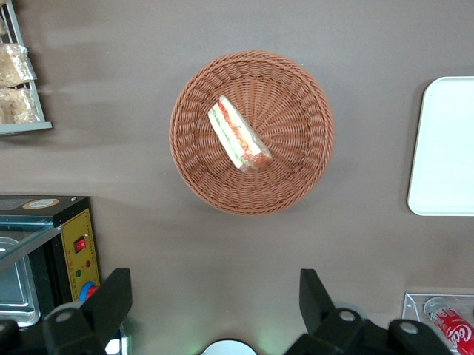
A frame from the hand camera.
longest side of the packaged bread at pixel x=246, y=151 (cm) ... 14
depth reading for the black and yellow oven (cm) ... 51
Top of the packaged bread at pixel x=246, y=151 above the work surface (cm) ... 13
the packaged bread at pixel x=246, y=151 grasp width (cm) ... 5
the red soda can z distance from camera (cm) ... 55
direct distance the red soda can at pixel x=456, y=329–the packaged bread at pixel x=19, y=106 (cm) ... 93
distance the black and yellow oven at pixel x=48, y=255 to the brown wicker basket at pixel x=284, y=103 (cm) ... 51
